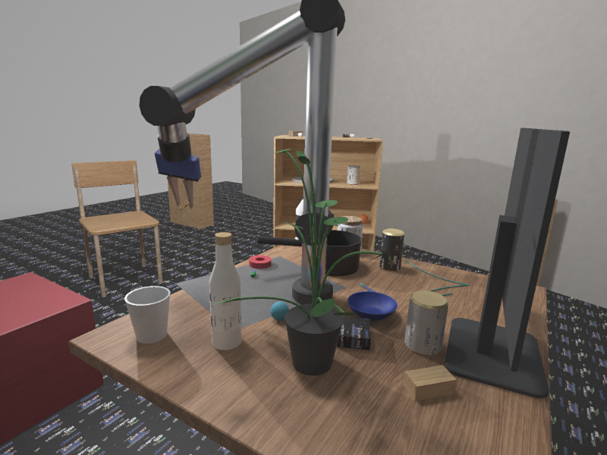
**Between the point at (283, 334) and the can at (395, 253), how far is it, in cm?**
roughly 48.8cm

**What is the depth value of the point at (283, 334), in cm?**
roughly 80.0cm

**Is it the case that the point at (416, 325) is closer to the camera than the point at (99, 255)? Write 1 for yes and 0 for no.**
1

**What is the Euclidean distance between the point at (364, 184) and the bottle at (222, 290), in cm?**
roughly 168.0cm

**Which of these two is further from the camera: the can at (395, 253), the point at (508, 209)?**
the can at (395, 253)

